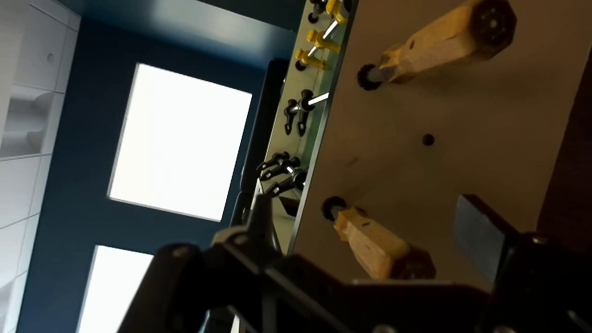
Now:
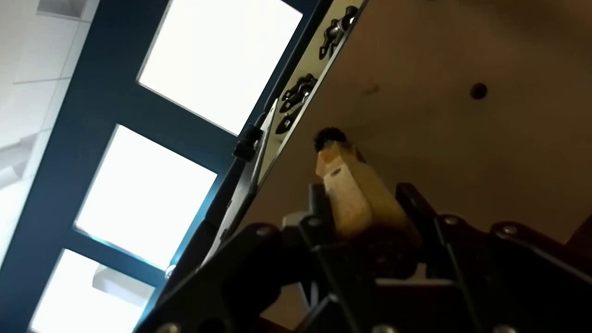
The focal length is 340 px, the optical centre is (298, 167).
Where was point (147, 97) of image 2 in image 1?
[122, 208]
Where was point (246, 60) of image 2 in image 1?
[210, 147]
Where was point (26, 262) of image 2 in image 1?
out of view
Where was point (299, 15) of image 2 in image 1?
[248, 95]
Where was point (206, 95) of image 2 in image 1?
[180, 190]
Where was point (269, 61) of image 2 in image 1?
[231, 143]
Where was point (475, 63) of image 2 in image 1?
[418, 122]
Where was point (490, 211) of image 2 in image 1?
hidden
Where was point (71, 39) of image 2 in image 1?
[34, 176]
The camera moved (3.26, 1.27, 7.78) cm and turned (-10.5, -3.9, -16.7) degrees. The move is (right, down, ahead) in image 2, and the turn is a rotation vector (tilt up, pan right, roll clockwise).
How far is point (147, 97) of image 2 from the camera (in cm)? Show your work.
Match in image 1: (122, 208)
Lens distortion: small
Corrected for the turn = (122, 208) rotated by (10.5, 3.9, 16.7) degrees = (154, 98)
Shift in x = 154 - 147 = 7 px, too small to triangulate
Depth by eye ~ 379.4 cm
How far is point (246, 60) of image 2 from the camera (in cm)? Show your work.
Match in image 1: (210, 147)
Lens distortion: small
Corrected for the turn = (210, 147) rotated by (10.5, 3.9, 16.7) degrees = (250, 63)
Shift in x = 250 - 246 = 4 px, too small to triangulate
Depth by eye ~ 367.9 cm
